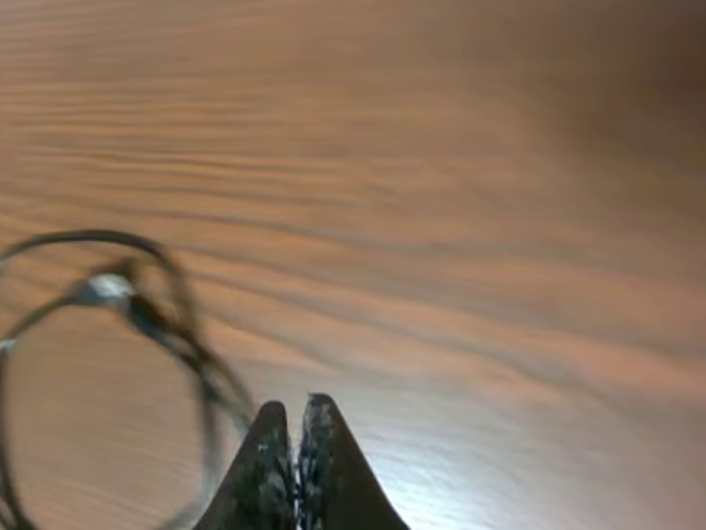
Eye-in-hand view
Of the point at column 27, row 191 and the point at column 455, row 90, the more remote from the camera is the point at column 27, row 191.
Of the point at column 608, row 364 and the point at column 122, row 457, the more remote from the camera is the point at column 122, row 457.
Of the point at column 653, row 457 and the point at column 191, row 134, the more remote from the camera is the point at column 191, row 134.
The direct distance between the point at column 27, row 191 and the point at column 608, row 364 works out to 30 cm.
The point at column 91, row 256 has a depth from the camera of 29 cm.
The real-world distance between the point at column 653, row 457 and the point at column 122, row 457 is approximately 23 cm.
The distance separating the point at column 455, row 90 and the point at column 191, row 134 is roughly 13 cm.
